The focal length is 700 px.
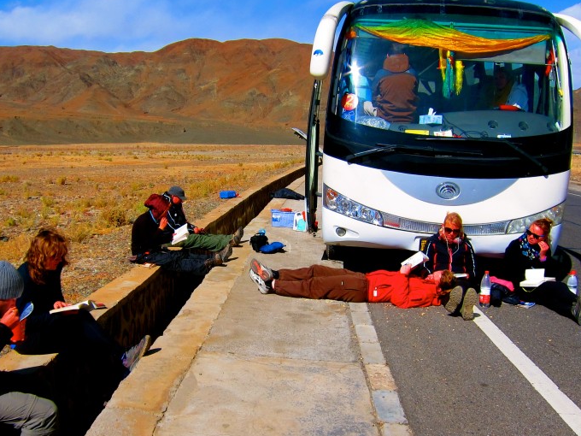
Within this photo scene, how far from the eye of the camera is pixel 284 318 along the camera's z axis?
22.3ft

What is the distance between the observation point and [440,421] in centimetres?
453

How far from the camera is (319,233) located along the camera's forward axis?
12.0 metres

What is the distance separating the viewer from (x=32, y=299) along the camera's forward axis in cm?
513

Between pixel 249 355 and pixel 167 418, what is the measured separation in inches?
53.7

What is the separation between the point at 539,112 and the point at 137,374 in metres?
5.24

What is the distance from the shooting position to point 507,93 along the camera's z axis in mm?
7925

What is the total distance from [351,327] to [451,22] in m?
3.80

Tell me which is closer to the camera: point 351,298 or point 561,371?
point 561,371

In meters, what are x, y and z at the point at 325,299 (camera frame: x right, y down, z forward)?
(0.38, 0.87, 7.52)

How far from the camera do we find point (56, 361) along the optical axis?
4.97 m

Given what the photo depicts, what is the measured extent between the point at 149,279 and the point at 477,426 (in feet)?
14.4

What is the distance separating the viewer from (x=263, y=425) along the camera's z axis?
14.0 feet

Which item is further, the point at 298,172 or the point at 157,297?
the point at 298,172

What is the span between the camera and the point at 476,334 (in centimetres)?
656

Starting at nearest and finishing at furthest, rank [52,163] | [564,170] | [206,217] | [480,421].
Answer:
[480,421] < [564,170] < [206,217] < [52,163]

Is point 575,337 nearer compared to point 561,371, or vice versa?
point 561,371

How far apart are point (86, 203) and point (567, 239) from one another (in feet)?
42.7

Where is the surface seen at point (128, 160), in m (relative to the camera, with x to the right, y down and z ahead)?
(-11.84, -4.21, 51.24)

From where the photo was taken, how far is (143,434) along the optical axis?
13.4ft

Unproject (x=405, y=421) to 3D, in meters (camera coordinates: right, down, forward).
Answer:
(0.73, 1.28, 4.44)

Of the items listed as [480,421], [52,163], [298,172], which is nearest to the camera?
[480,421]

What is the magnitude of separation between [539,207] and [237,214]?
7847 mm
